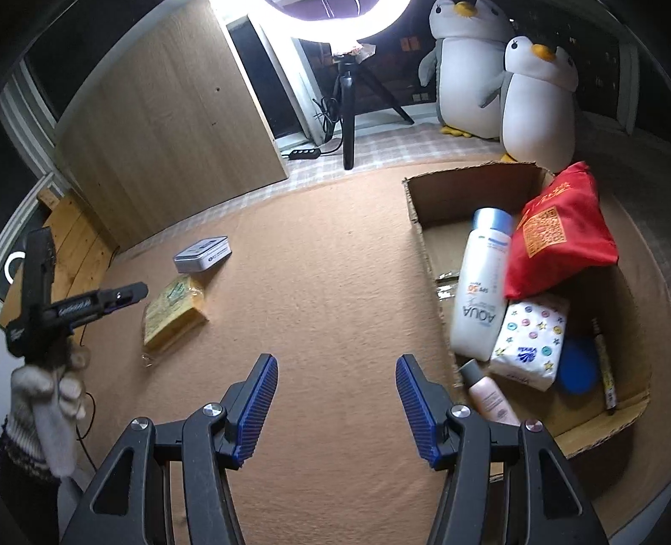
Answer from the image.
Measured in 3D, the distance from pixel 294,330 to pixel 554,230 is 25.2cm.
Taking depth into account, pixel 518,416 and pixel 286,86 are 57.9cm apart.
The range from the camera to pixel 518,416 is 14.3cm.
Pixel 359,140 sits 46.4cm from the camera.
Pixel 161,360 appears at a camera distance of 29.5cm.
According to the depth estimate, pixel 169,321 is 28.6cm from the camera.
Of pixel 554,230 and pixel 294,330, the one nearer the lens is pixel 554,230.
